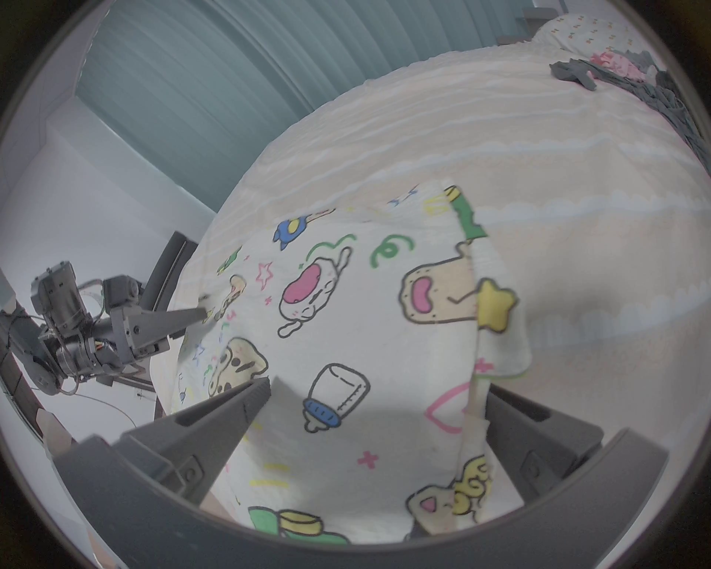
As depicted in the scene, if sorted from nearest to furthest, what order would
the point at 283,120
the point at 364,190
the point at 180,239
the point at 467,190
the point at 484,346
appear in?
the point at 484,346, the point at 467,190, the point at 364,190, the point at 283,120, the point at 180,239

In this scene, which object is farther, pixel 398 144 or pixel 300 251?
pixel 398 144

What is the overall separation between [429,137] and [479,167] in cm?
8.8

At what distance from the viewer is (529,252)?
0.084 meters

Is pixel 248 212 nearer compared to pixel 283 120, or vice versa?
pixel 248 212

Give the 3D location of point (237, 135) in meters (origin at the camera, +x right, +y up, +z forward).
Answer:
(-0.942, 1.198, 1.138)

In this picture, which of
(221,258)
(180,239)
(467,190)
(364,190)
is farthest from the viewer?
(180,239)

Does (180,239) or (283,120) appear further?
(180,239)

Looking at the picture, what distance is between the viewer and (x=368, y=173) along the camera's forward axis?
0.195 metres

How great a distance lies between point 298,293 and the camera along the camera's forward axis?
0.385 ft

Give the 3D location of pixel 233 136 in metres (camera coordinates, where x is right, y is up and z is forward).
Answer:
(-0.979, 1.203, 1.136)

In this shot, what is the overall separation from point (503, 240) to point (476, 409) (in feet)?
0.306

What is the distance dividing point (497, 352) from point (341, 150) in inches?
13.08

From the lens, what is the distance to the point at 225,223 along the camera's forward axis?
49.5 cm

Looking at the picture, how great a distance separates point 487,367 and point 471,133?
21.4 cm

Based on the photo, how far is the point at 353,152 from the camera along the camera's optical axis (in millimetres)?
246

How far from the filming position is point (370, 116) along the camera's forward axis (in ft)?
1.009

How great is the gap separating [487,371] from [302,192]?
0.301 m

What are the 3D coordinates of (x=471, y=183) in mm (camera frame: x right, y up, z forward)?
(89, 78, 122)

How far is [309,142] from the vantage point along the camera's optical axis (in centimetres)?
42.2

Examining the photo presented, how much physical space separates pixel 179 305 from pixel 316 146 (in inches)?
22.00

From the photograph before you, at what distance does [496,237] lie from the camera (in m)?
0.098

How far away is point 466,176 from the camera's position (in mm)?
126
